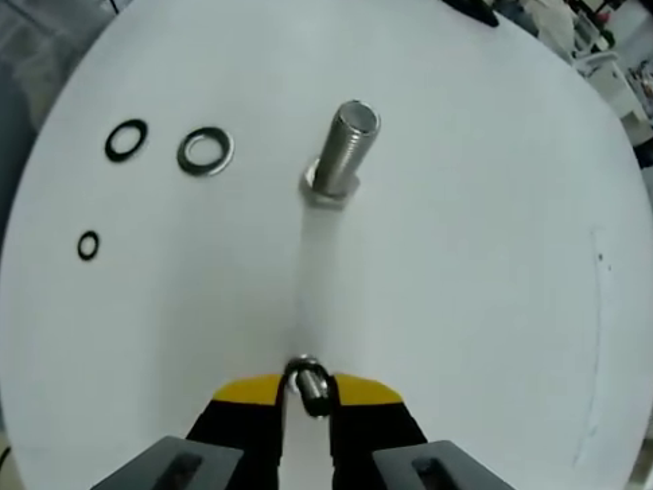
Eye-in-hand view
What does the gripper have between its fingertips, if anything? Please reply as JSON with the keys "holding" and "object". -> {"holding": true, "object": "small metal bolt-like piece"}
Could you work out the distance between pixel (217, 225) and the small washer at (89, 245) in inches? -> 3.4
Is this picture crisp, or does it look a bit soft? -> It looks a bit soft, with fine details slightly blurred.
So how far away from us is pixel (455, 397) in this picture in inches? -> 6.0
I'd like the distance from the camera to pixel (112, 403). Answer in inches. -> 4.4
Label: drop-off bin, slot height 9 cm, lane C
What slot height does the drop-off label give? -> 9 cm
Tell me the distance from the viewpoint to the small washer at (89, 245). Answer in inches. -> 5.2
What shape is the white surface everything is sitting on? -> It looks round, with a curved edge.
